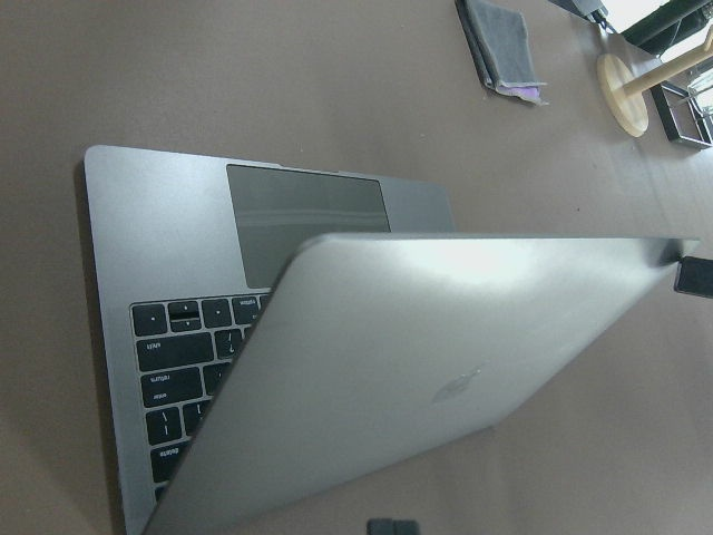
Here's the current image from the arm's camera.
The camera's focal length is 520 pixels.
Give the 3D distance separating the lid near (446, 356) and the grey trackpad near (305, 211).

16.2 cm

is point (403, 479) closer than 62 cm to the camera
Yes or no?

yes

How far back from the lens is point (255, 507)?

28.3 cm

